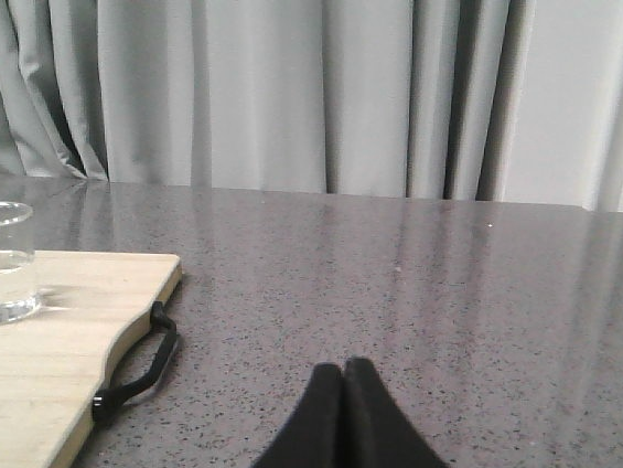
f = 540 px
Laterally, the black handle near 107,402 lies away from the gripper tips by 11 cm left.
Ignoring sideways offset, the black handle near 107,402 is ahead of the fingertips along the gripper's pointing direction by 12 cm.
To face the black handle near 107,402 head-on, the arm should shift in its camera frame down.
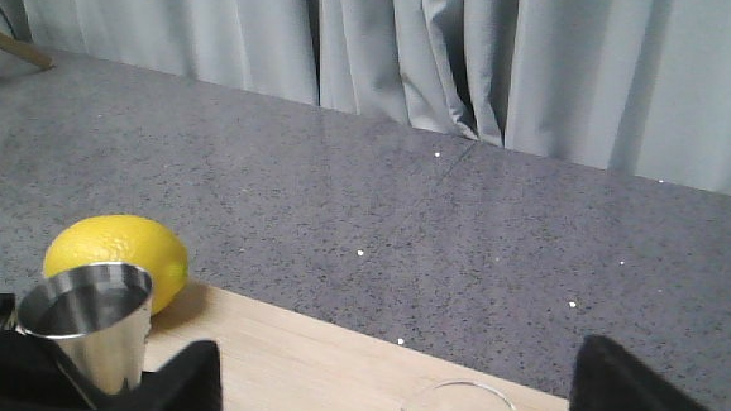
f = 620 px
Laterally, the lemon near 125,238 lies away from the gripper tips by 16 cm left.
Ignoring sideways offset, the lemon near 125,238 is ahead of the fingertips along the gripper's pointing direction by 23 cm.
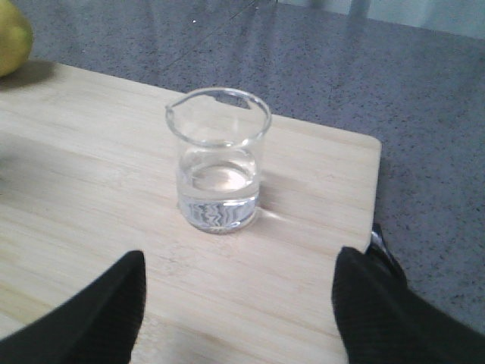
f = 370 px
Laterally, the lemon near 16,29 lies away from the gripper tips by 17 cm left.
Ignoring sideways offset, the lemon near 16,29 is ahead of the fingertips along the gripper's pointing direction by 20 cm.
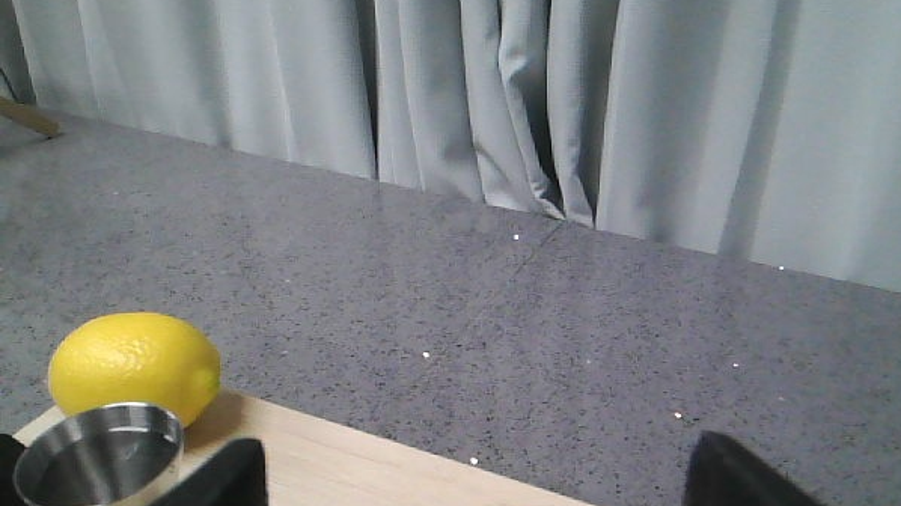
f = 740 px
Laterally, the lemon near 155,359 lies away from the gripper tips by 16 cm left.
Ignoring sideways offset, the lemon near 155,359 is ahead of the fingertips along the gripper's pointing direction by 22 cm.
